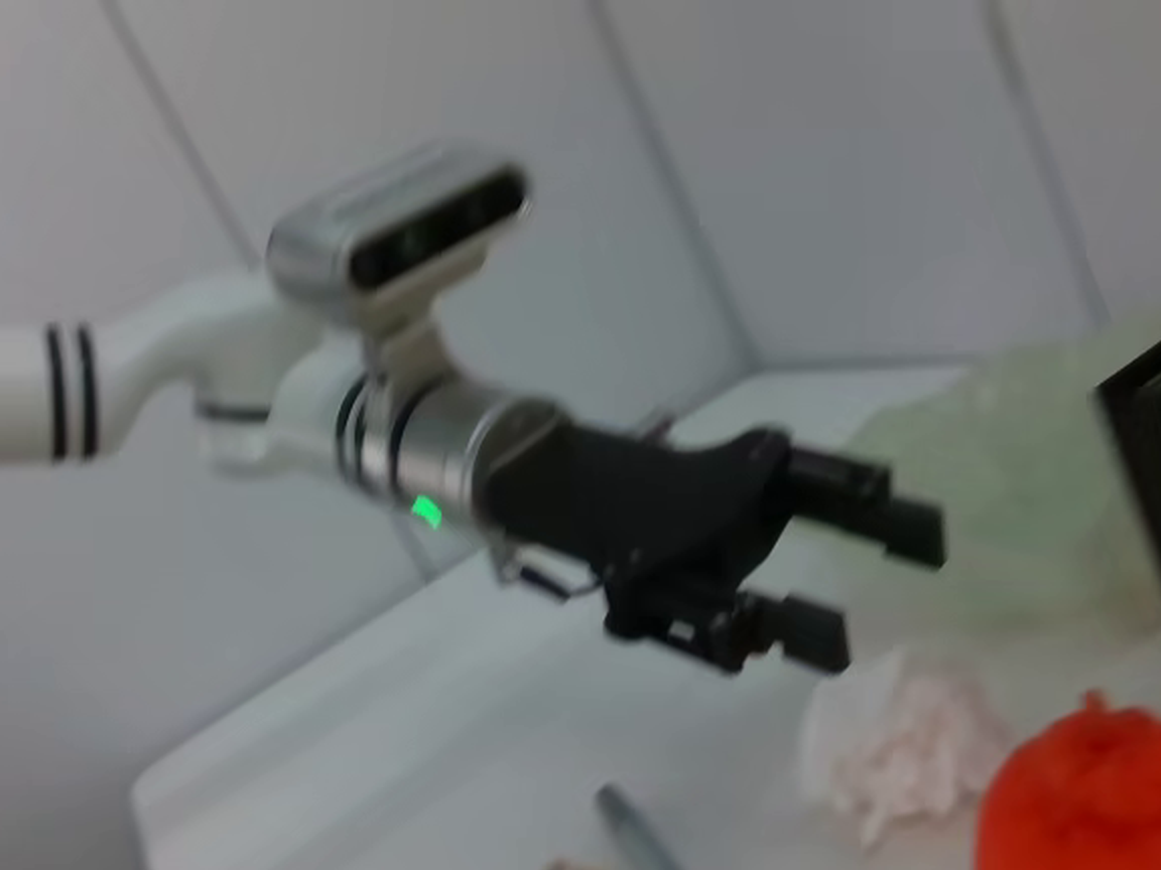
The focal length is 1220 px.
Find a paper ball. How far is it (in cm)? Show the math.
Pixel: (904, 746)
Endpoints: (811, 800), (978, 686)
Size in the image = sqrt((978 - 811)**2 + (800 - 686)**2) = 202 px
Physical size ~ 7.2 cm
Depth = focal length * physical size / size in the image = 1220 * 7.2 / 202 = 43.5 cm
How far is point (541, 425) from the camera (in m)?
0.41
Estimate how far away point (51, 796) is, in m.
0.86
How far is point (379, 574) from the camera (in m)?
0.96
